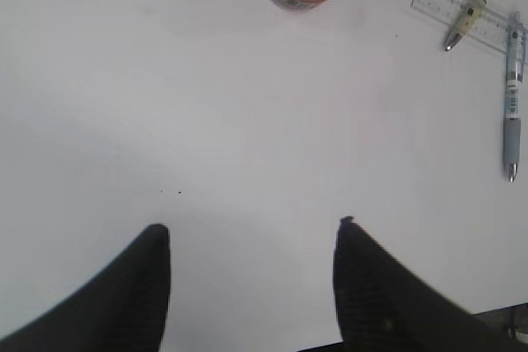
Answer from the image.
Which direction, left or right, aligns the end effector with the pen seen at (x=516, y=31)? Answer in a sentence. Aligning the TCP with the pen seen at (x=516, y=31) requires a shift to the right.
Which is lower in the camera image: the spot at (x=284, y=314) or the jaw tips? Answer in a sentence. The spot at (x=284, y=314) is lower in the camera image.
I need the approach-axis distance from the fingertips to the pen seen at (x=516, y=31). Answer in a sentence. For the fingertips to be even with the pen seen at (x=516, y=31), the arm must advance 28.9 cm.
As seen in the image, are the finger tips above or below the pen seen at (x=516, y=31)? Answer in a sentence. In the image, the finger tips are below the pen seen at (x=516, y=31).
